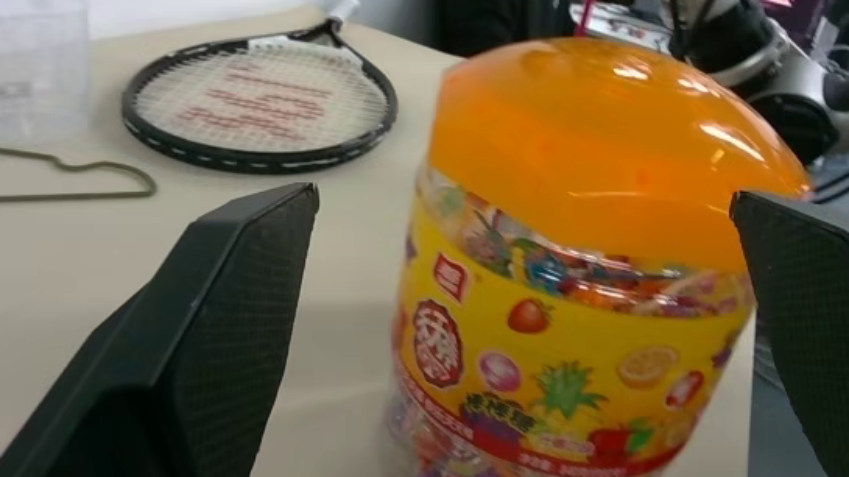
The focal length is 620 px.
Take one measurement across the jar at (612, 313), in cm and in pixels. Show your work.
True size ≈ 12.1 cm
Edges: (404, 261), (735, 344)
Size in pixels = √((735 - 404)² + (344 - 261)²) = 341 px
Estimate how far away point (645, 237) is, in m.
0.17
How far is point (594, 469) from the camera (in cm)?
21.1
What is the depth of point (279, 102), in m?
0.64
